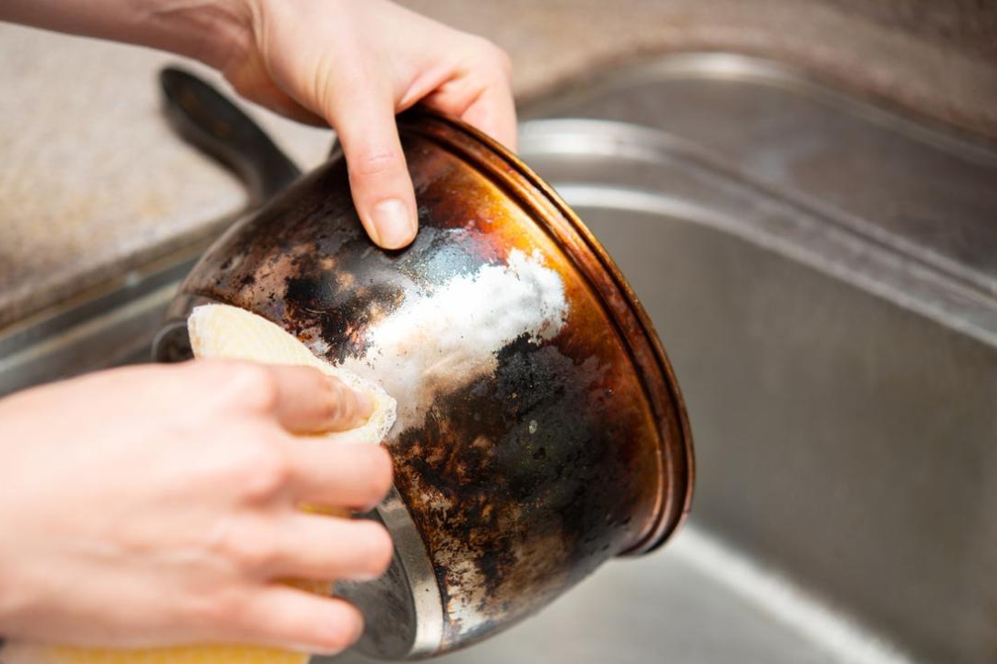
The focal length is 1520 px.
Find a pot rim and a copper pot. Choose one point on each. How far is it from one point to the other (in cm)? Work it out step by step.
Pot rim: at (604, 294), depth ≈ 49.0 cm
Copper pot: at (473, 382), depth ≈ 48.3 cm
Offset in the image plane ≈ 5.1 cm
Depth offset = 49.0 - 48.3 = 0.7 cm
Total distance = √(offset in the image plane² + depth offset²) = √(5.1² + 0.7²) = 5.1 cm
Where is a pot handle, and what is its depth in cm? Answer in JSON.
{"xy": [224, 133], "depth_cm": 73.4}
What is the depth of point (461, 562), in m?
0.487
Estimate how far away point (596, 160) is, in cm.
78.4
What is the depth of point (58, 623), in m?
0.402
